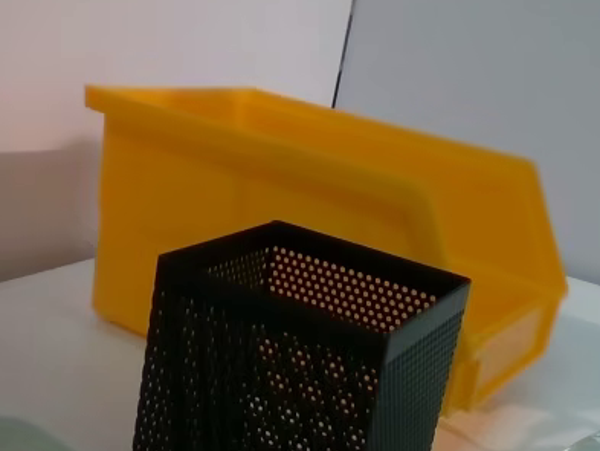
Depth-wise, point (168, 350) or point (590, 347): which comes first?
Point (168, 350)
Identify the one closer to the camera: point (385, 83) or point (179, 64).
Point (179, 64)
Quick one: depth of point (338, 77)? Report lengths in inches.
32.6 inches
